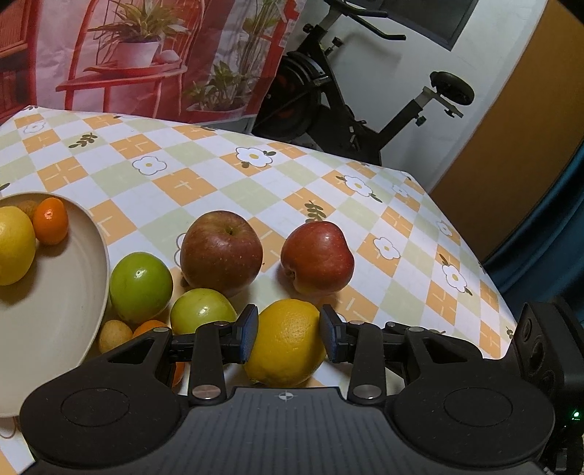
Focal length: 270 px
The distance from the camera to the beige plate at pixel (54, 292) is 6 inches.
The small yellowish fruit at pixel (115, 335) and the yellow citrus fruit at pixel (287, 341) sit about 4 inches from each other.
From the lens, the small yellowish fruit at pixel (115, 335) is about 5 inches away.
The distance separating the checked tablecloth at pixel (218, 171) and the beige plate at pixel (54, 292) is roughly 10 inches.
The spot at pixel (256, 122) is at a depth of 54 inches.
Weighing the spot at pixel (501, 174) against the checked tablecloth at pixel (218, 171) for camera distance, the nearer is the checked tablecloth at pixel (218, 171).
